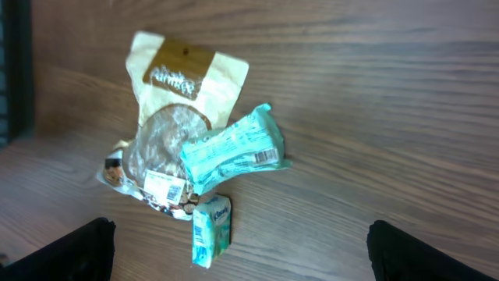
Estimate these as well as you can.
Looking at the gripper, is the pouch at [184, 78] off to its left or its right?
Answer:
left
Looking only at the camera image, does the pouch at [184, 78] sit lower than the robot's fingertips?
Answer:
no
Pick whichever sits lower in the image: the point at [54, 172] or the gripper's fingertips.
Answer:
the gripper's fingertips
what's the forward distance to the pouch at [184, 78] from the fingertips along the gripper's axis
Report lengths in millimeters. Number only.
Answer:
226
